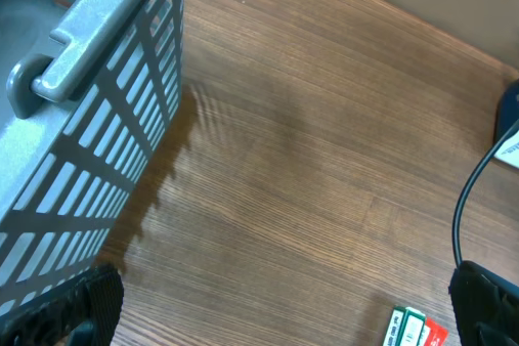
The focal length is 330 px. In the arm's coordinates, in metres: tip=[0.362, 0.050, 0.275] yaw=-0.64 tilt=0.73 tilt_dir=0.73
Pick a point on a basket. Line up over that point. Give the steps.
Basket: pixel (70, 50)
Where the gripper would land: (239, 256)
Offset right in the picture ~ -0.071 m
Offset up in the picture ~ 0.070 m
Picture right, in the arm's axes = (cos(yaw), sin(yaw)) = (cos(-0.64), sin(-0.64)) = (0.802, -0.597)
Picture up, in the arm's axes = (-sin(yaw), cos(yaw)) = (0.597, 0.802)
Move = offset right * picture right + offset up * picture up = -0.071 * (0.802, -0.597) + 0.070 * (0.597, 0.802) = (-0.015, 0.099) m
Target = tip + move = (0.362, 0.050) + (-0.015, 0.099) = (0.347, 0.149) m
Length of the move = sqrt((-0.015)**2 + 0.099**2) = 0.100 m
Lined up before moving (within 0.02 m)? 0.100 >= 0.02, so no
